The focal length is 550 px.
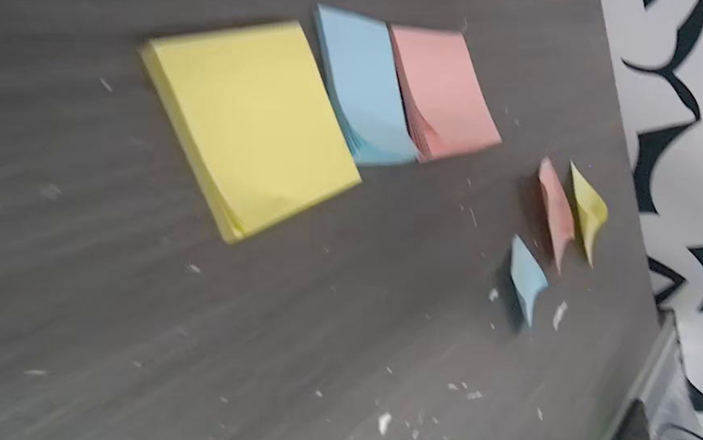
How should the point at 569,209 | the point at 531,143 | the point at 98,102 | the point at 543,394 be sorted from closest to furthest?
the point at 98,102 → the point at 543,394 → the point at 531,143 → the point at 569,209

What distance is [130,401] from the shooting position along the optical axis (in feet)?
0.74

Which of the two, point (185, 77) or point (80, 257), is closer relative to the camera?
point (80, 257)

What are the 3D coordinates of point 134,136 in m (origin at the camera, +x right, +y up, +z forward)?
(-0.076, 0.028, 0.240)

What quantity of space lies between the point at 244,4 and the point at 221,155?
0.07 meters

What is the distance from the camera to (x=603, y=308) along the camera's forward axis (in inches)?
21.52

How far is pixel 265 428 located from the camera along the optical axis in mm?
259

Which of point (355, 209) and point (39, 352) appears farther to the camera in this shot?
point (355, 209)

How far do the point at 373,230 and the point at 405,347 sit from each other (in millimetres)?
69

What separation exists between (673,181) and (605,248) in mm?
214

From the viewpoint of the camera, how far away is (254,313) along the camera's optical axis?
0.26m

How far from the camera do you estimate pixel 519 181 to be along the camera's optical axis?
446 millimetres

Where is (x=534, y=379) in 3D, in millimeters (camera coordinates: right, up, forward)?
(153, -125, 429)

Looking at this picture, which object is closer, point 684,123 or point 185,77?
point 185,77

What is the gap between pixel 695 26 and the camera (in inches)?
24.58

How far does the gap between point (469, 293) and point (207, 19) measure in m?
0.22

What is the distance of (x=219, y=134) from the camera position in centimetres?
25.3

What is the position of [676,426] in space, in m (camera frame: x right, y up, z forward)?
(0.461, -0.277, 0.675)

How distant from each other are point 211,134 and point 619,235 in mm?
518

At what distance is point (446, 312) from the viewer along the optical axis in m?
0.36

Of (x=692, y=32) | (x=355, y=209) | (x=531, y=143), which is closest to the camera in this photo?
(x=355, y=209)

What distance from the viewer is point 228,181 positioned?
0.25 meters

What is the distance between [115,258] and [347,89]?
13.9 centimetres
